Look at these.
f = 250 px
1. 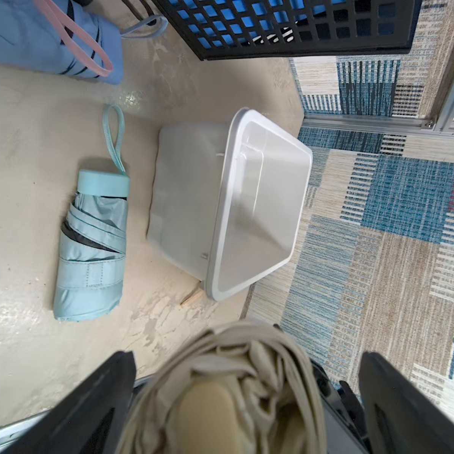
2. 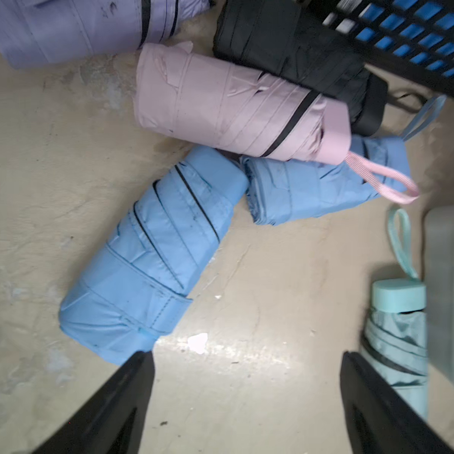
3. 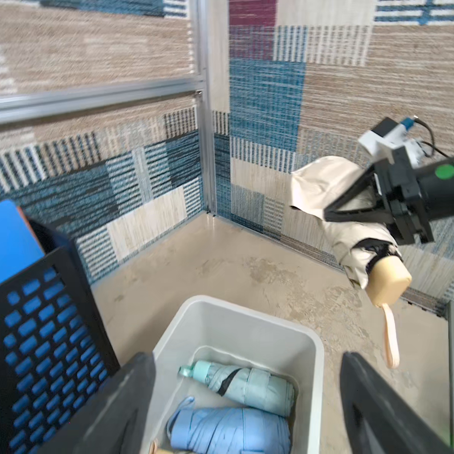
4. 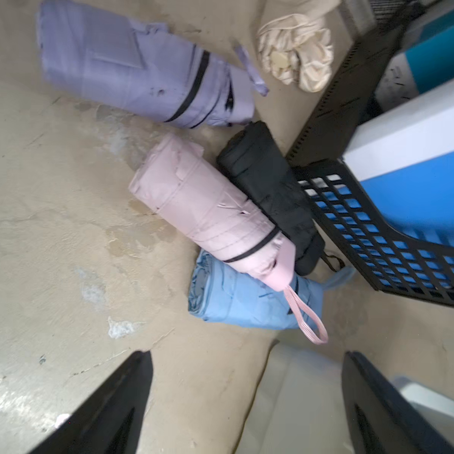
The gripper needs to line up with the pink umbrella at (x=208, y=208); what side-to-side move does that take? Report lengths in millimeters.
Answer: I need to move sideways to line up with the pink umbrella at (x=208, y=208), and the move is 31 mm left.
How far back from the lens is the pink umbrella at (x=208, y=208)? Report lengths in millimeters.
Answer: The depth of the pink umbrella at (x=208, y=208) is 191 mm.
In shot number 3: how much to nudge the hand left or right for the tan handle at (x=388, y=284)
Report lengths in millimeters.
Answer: The lateral move that lines the hand up with the tan handle at (x=388, y=284) is 130 mm right.
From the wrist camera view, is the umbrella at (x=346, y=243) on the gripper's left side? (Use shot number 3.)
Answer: no
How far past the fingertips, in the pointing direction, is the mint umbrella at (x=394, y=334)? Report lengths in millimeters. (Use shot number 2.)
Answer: Depth-wise, along the approach, the mint umbrella at (x=394, y=334) lies in front of the fingers by 115 mm.
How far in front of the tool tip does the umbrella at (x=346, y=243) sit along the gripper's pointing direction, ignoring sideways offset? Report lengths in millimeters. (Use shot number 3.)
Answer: The along-axis distance from the fingertips to the umbrella at (x=346, y=243) works out to 168 mm.
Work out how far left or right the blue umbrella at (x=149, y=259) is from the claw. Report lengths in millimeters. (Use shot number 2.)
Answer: Measured left/right from the fingertips, the blue umbrella at (x=149, y=259) sits 68 mm left.
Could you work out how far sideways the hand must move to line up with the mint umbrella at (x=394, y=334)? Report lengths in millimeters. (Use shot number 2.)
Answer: The left/right gap between the gripper fingers and the mint umbrella at (x=394, y=334) measures 145 mm right.
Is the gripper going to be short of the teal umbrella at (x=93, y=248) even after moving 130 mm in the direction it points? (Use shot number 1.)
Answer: yes
